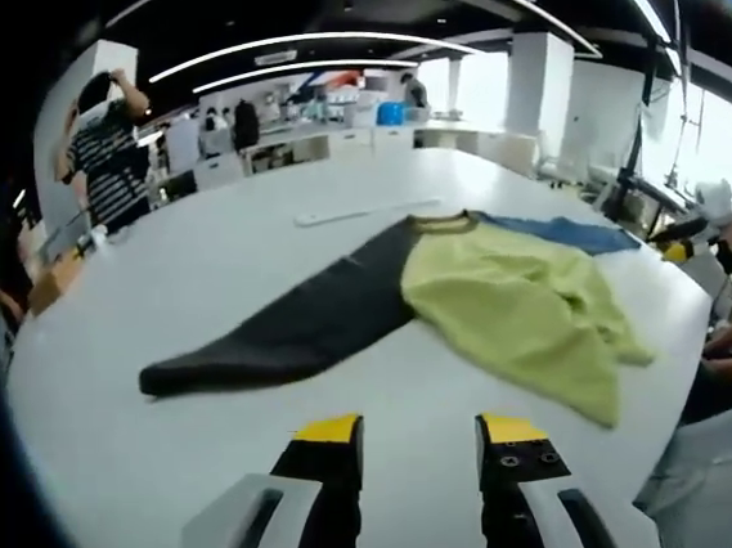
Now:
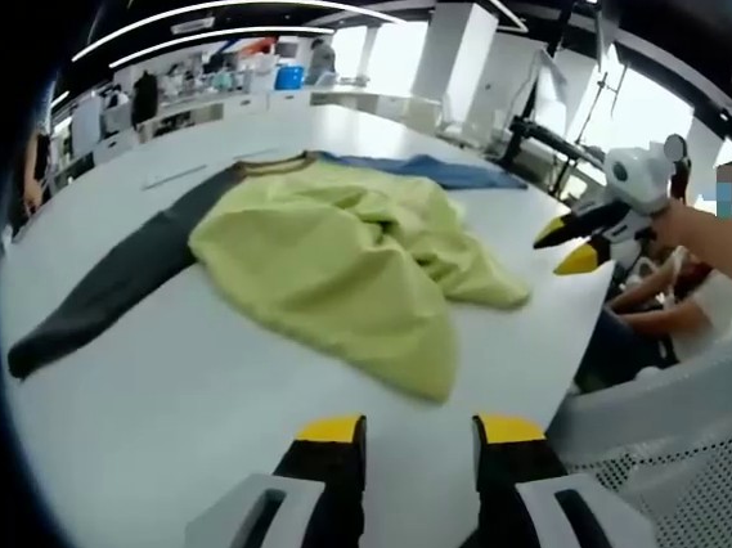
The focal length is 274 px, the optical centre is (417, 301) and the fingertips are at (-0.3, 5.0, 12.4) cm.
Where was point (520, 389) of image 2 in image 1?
[653, 421]
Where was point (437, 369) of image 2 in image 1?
[612, 407]
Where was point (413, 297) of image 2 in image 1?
[602, 360]
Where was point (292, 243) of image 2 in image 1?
[508, 313]
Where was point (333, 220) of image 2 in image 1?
[539, 297]
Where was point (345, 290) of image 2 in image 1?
[560, 354]
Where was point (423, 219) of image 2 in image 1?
[590, 292]
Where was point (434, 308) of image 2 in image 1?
[612, 367]
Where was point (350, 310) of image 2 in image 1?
[565, 369]
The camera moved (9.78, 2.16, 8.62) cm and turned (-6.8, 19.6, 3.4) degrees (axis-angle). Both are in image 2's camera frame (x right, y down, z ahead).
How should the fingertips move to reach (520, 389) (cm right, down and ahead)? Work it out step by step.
Same point in image 1: (653, 421)
Lens distortion: too large to triangulate
Estimated depth ≈ 17.2 cm
Right of the camera ≈ 7.1 cm
Down from the camera ≈ 6.0 cm
Offset = (right, down, depth) − fingertips = (7.1, 6.0, 17.2) − (-0.3, 5.0, 12.4) = (7.4, 1.0, 4.8) cm
Would the fingertips close on that exact spot? no
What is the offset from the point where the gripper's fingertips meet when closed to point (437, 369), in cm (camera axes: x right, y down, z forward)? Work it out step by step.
Same point in image 1: (612, 407)
Lens distortion: too large to triangulate
Estimated depth ≈ 16.6 cm
Right of the camera = (x − centre x) × depth ÷ focal length = (437 − 417) × 16.6 ÷ 274 = 1.2 cm
Down from the camera = (y − centre y) × depth ÷ focal length = (369 − 301) × 16.6 ÷ 274 = 4.1 cm
Offset = (right, down, depth) − fingertips = (1.2, 4.1, 16.6) − (-0.3, 5.0, 12.4) = (1.5, -0.9, 4.2) cm
Would the fingertips close on that exact spot? no
